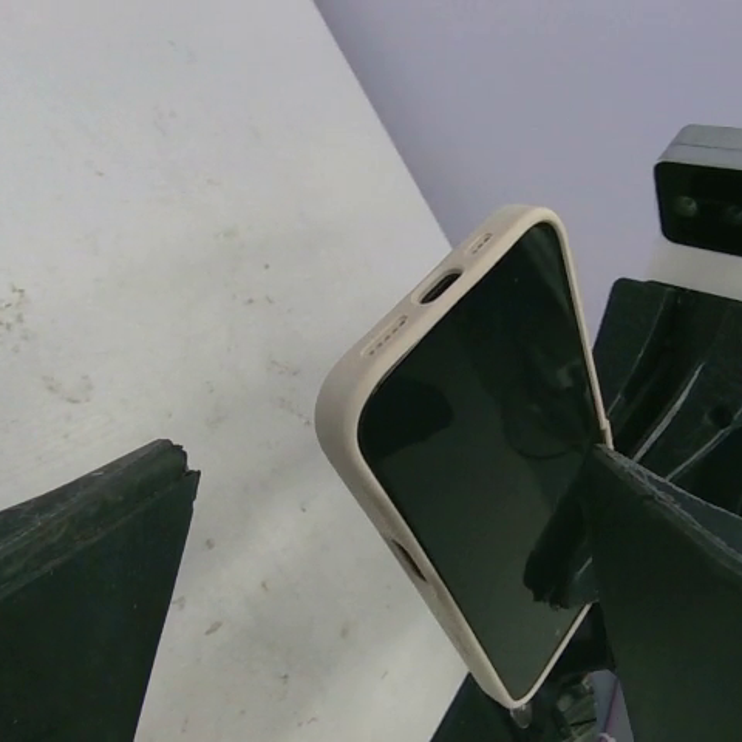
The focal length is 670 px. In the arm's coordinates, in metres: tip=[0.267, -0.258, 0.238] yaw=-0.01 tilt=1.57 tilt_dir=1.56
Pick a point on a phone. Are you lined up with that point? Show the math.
Phone: pixel (459, 405)
Going straight down, the gripper lands at: (381, 455)
Gap right in the image ≈ 0.003 m
Gap up in the image ≈ 0.005 m
Image right, in the arm's axes = (cos(yaw), sin(yaw)) = (cos(-0.01), sin(-0.01)) = (1.000, -0.010)
Image up, in the arm's axes = (-sin(yaw), cos(yaw)) = (0.010, 1.000)
Move = gap right × image right + gap up × image up = 0.003 × (1.000, -0.010) + 0.005 × (0.010, 1.000) = (0.003, 0.005) m
Goal = tip + move = (0.267, -0.258) + (0.003, 0.005) = (0.270, -0.253) m
Length of the move = √(0.003² + 0.005²) = 0.006 m
Lined up (within 0.02 m)? 0.006 < 0.02, so yes
